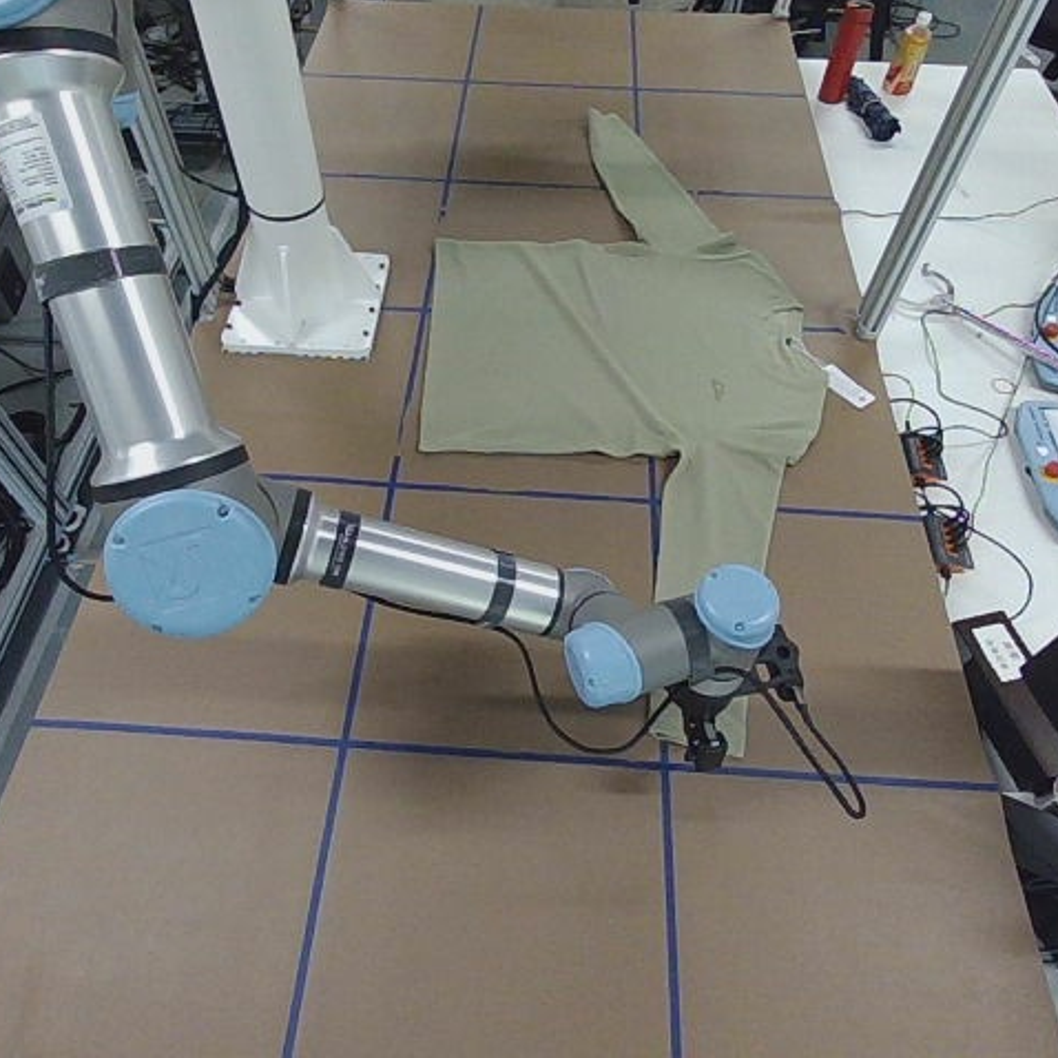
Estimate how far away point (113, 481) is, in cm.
58.4
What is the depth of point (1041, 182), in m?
1.89
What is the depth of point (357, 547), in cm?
77.7
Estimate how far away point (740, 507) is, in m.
1.23
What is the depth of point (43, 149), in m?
0.54
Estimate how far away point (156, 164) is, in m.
1.24
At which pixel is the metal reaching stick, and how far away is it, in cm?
(981, 328), 160.5 cm
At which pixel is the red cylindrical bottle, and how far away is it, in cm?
(848, 45), 196.4 cm
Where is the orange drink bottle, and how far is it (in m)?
(910, 54), 2.048 m
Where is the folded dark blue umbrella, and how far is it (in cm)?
(862, 98), 204.0 cm
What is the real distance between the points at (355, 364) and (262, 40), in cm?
49.7
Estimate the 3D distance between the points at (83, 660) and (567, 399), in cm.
81.1
